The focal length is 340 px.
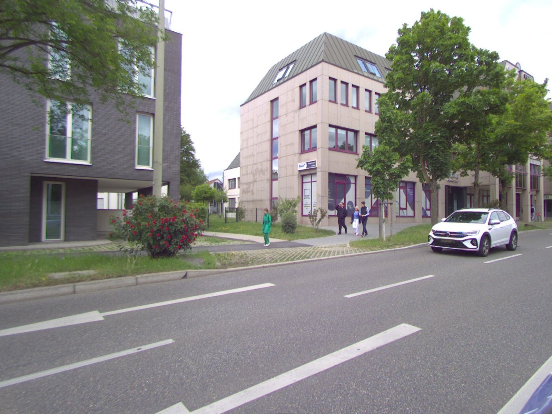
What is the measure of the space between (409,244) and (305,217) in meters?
12.9

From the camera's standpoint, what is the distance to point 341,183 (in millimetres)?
24828

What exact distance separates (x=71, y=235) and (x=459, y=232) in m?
16.5

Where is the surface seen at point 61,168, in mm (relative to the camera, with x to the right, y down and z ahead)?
(-9193, -1593, 15014)

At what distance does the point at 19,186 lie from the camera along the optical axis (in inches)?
560

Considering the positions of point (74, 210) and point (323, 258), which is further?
point (74, 210)

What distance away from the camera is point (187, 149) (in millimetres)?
57453

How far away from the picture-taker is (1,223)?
13.9m

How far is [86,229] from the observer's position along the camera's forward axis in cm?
1674

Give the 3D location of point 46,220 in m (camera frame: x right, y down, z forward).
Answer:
(-10.54, 0.58, 16.14)

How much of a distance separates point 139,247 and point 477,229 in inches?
394

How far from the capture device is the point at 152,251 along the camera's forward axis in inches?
349

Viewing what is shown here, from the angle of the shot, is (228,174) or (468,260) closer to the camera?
(468,260)

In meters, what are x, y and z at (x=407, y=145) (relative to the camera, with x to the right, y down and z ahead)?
(7.85, -3.56, 20.19)

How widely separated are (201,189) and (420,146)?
832 inches

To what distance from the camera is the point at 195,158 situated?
62654mm

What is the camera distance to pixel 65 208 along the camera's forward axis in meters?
16.3

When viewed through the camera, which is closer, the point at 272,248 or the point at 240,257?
the point at 240,257

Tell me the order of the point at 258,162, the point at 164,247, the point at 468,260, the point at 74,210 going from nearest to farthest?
1. the point at 164,247
2. the point at 468,260
3. the point at 74,210
4. the point at 258,162

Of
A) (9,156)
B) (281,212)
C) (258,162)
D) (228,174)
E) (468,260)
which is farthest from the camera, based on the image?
(228,174)

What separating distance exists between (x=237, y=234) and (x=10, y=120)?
11443 millimetres

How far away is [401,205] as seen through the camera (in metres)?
28.6

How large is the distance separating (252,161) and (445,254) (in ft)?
74.5
